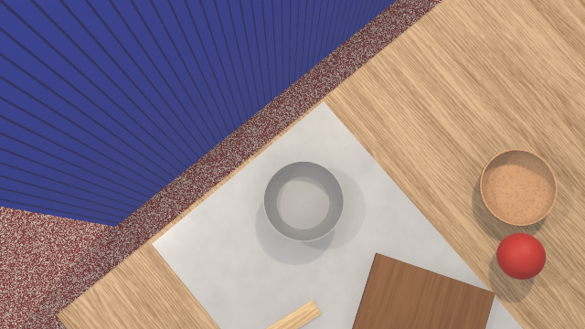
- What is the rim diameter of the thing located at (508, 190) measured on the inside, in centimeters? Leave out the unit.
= 9.2
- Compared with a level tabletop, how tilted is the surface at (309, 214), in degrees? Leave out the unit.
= 0
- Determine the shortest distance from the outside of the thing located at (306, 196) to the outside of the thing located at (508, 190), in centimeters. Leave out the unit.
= 17.1
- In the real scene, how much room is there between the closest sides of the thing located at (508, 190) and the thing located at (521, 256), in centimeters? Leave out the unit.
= 0.9
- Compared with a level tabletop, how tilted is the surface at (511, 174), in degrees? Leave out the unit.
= 0
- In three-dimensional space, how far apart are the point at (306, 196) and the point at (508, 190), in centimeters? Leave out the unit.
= 25.8
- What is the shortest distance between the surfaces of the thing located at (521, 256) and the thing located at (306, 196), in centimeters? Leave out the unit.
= 19.5
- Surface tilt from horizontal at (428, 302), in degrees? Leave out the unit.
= 0
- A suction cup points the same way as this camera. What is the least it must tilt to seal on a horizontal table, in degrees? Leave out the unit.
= 8
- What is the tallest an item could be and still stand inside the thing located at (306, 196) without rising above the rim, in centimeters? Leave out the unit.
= 3.0
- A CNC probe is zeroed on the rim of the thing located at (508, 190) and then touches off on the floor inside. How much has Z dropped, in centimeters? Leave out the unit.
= 2.3
